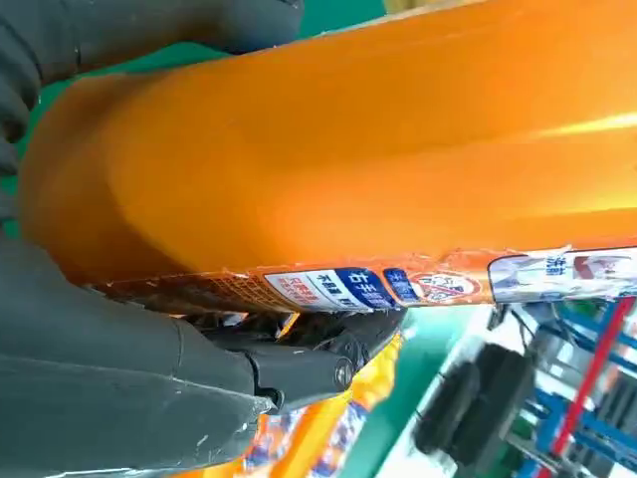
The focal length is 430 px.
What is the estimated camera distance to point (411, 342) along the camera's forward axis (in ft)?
2.118

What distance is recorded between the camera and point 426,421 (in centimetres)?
77.6

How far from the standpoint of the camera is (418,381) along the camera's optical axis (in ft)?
2.358

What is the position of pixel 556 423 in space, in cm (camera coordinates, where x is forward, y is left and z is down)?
(220.2, -122.5, 95.0)

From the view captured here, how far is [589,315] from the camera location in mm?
2444

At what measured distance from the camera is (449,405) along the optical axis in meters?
0.766

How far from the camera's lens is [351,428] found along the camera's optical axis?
1.457 feet

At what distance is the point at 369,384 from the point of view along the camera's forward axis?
0.442m

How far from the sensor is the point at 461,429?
0.816 m

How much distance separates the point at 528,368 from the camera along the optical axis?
87.9 cm
